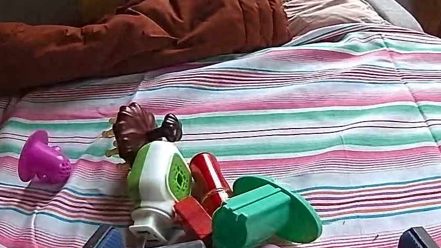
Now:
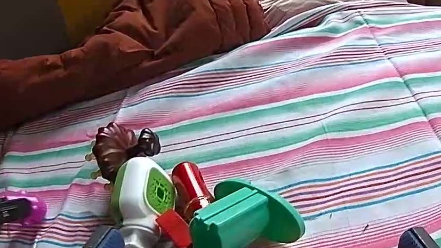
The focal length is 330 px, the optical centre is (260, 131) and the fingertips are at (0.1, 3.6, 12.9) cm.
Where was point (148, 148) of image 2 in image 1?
[171, 133]
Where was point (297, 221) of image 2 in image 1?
[317, 222]
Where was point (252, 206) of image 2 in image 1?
[275, 203]
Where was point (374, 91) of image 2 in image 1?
[390, 112]
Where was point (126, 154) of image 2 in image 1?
[146, 137]
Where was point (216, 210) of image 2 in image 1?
[243, 203]
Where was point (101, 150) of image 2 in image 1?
[121, 128]
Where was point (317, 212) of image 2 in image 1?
[331, 217]
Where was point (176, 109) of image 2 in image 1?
[195, 100]
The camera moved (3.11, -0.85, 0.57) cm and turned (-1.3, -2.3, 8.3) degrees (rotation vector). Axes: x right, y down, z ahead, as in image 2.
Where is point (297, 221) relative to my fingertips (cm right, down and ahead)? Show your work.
In image 1: (317, 222)
Lens distortion: small
With the camera's turn undone = (317, 222) rotated by (1.3, 2.3, -8.3) degrees = (342, 205)
Disparity in x = 342 - 297 = 45 px
Pixels from centre = 342 - 260 = 82 px
Depth = (focal length * move right - pixels from centre * move ahead) / disparity = (330 * 3.11 - 82 * 0.57) / 45 = (1026.3 - 46.74) / 45 = 979.56 / 45 = 21.8 cm
Right of the camera: about 2.5 cm
Down from the camera: about 6.1 cm
Offset = (right, down, depth) - fingertips = (2.5, 6.1, 21.8) - (0.1, 3.6, 12.9) = (2.4, 2.5, 8.9) cm
Between the fingers? no
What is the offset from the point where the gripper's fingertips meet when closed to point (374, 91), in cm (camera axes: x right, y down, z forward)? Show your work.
In image 1: (390, 112)
Lens distortion: too large to triangulate
Depth by eye: about 32.1 cm
Right of the camera: about 11.7 cm
Down from the camera: about -4.1 cm
Offset = (right, down, depth) - fingertips = (11.7, -4.1, 32.1) - (0.1, 3.6, 12.9) = (11.6, -7.7, 19.2) cm
Between the fingers? no
